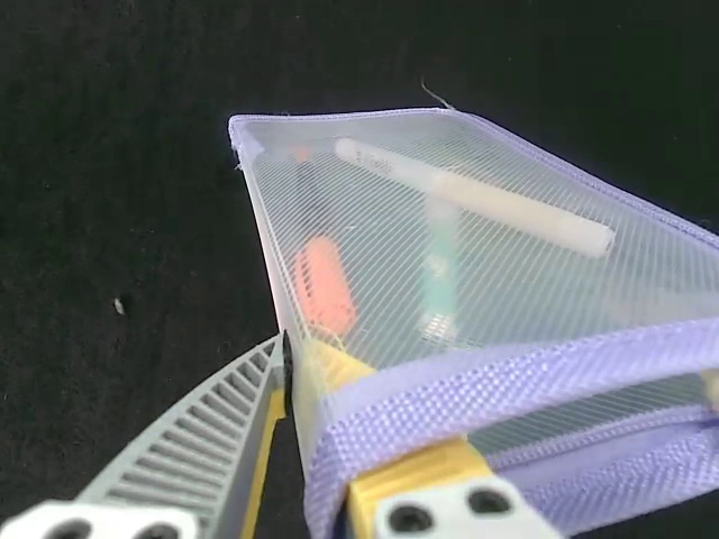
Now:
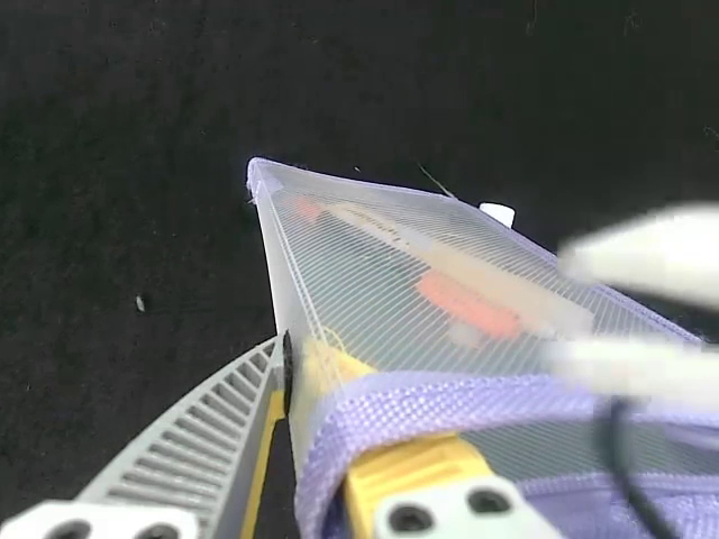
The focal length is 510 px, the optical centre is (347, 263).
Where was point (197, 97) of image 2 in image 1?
[172, 82]
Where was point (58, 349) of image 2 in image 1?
[36, 356]
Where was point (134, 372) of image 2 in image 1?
[116, 377]
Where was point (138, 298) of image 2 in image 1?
[116, 300]
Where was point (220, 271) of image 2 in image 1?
[204, 268]
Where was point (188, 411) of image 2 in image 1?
on the gripper
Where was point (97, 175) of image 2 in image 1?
[68, 170]
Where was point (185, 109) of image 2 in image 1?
[160, 96]
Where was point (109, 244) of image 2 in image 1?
[84, 243]
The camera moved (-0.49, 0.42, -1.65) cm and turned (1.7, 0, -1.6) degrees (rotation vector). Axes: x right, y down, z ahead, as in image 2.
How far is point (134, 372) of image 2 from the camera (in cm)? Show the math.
Same point in image 1: (116, 377)
Lens distortion: small
Corrected for the turn = (116, 377) rotated by (-1.7, 0, 1.6) degrees = (111, 386)
Shift in x = 111 - 134 = -23 px
Pixels from centre = 111 - 347 = -236 px
Depth = (focal length * move right - pixels from centre * move ahead) / shift = (510 * (-0.49) - (-236) * (-1.65)) / (-23) = (-249.9 - 389.4) / (-23) = -639.3 / (-23) = 27.8 cm
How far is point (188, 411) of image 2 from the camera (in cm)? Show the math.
Same point in image 1: it moves with the camera, so can't triangulate
Depth by eye: about 10.1 cm
